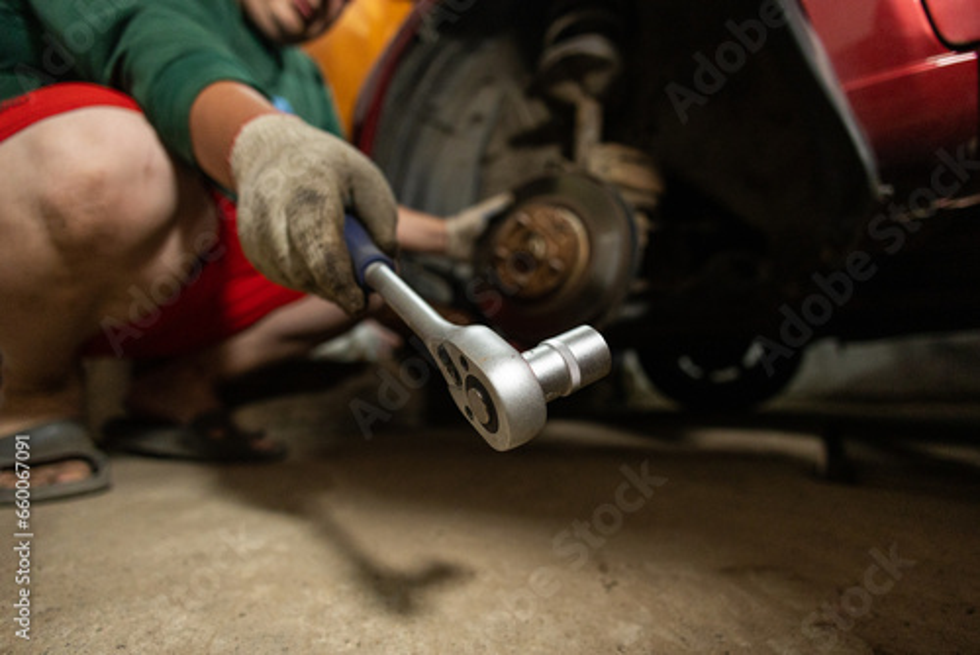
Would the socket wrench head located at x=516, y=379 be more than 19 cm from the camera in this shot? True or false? true
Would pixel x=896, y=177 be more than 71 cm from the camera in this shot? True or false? false
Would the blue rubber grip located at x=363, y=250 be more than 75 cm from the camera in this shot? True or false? false
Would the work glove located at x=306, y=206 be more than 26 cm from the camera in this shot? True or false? true
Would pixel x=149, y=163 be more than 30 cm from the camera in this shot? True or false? true
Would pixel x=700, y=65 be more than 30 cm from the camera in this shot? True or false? true
